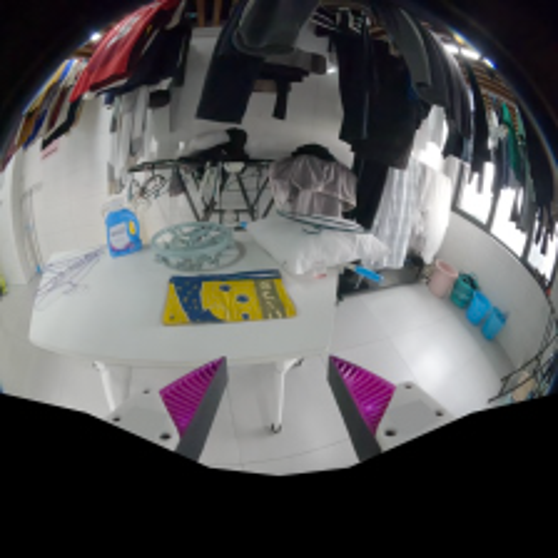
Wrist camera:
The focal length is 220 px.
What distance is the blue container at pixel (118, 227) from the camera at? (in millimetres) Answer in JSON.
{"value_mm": 655}
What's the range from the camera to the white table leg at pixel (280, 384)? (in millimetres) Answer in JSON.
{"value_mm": 935}
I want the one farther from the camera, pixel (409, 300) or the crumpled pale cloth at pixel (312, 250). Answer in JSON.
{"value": "pixel (409, 300)"}
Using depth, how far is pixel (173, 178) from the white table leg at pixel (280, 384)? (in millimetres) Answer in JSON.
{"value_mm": 1482}
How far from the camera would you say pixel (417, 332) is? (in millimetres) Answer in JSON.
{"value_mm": 1678}
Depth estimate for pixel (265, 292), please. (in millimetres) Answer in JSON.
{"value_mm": 612}
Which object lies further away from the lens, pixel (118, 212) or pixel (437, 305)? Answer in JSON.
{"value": "pixel (437, 305)"}
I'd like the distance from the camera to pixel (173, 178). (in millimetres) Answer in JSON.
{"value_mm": 1308}
